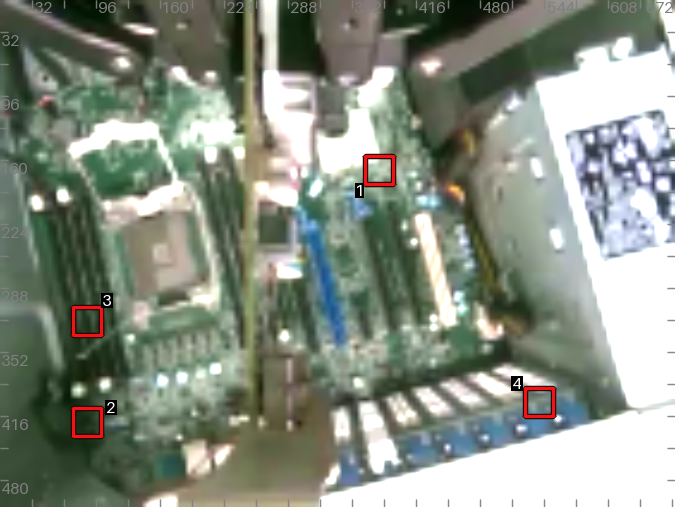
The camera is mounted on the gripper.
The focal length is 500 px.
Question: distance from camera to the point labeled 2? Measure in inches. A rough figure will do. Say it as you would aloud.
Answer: Fifteen inches.

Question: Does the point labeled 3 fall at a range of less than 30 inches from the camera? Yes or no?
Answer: Yes.

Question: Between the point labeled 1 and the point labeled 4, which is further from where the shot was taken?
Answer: The point labeled 1.

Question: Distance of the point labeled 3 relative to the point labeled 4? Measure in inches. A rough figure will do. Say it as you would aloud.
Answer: Thirteen inches.

